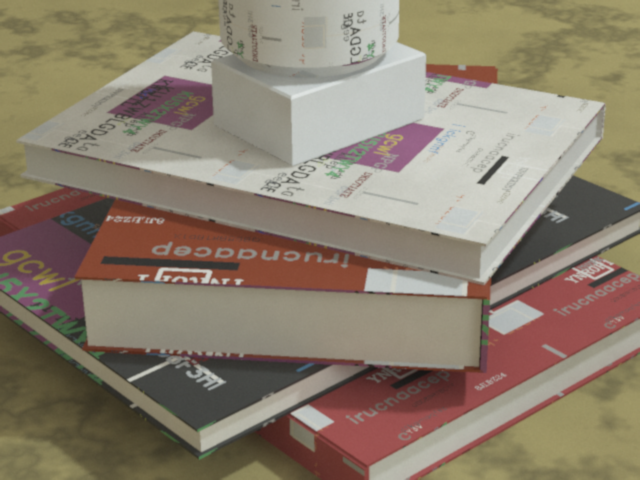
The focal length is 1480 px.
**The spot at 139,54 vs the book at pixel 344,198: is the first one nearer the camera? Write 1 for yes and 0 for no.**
0

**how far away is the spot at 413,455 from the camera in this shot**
454 mm.

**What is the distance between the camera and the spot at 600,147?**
669 mm.

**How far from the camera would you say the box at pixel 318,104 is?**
491 mm.

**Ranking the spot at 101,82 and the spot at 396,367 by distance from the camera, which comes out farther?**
The spot at 101,82.

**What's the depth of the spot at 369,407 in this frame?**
463 mm.

